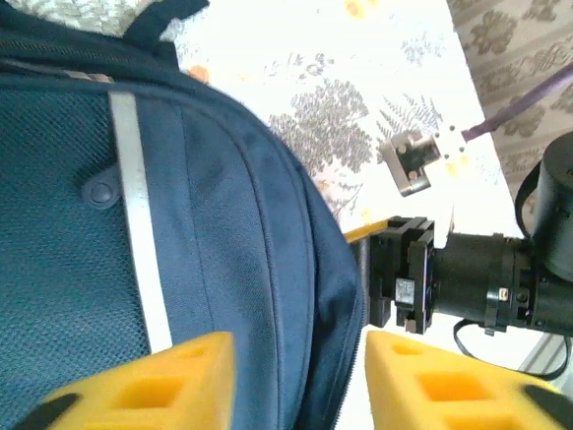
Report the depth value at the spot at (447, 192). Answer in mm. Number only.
500
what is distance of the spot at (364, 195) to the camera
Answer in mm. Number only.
420
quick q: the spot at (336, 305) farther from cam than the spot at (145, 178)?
yes
